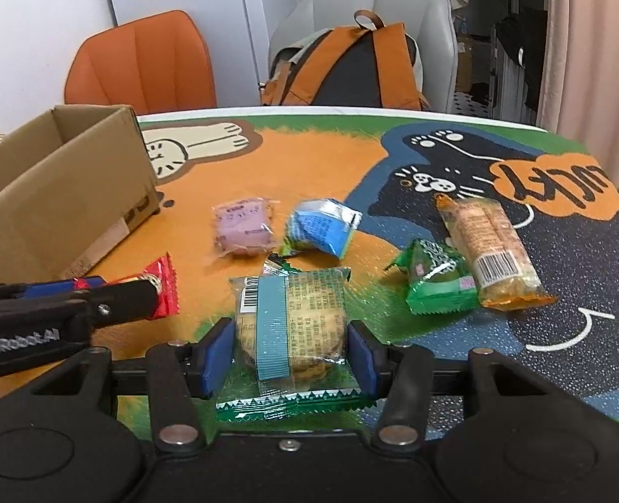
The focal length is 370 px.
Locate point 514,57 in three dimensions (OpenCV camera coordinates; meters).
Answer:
(0.905, -0.826, 1.293)

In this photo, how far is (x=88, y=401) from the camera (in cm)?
6.2

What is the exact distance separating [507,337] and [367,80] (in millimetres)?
606

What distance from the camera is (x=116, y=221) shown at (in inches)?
10.49

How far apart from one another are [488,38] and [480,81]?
18.52 inches

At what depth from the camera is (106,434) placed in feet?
0.17

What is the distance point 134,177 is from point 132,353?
0.14 metres

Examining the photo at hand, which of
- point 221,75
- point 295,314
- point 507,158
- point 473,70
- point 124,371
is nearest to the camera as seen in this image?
point 124,371

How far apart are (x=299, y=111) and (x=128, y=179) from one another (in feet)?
0.90

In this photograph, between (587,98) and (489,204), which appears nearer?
(489,204)

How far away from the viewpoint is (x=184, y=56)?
92.6 cm

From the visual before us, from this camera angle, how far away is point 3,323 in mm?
80

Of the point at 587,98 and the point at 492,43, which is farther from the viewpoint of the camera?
the point at 492,43

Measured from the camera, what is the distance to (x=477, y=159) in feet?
1.11

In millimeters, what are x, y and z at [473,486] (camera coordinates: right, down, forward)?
(24, 35, 43)

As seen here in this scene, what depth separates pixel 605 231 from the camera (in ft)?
0.80

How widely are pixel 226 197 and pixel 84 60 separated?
99.0 centimetres

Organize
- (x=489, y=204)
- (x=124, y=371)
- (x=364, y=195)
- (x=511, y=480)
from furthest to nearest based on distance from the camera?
(x=364, y=195), (x=489, y=204), (x=124, y=371), (x=511, y=480)

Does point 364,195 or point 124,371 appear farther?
point 364,195

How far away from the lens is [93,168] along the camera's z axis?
0.778ft

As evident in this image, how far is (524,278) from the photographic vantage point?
0.19 metres

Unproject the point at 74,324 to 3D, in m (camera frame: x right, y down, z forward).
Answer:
(-0.079, 0.026, 0.108)

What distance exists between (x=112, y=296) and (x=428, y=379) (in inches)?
4.63
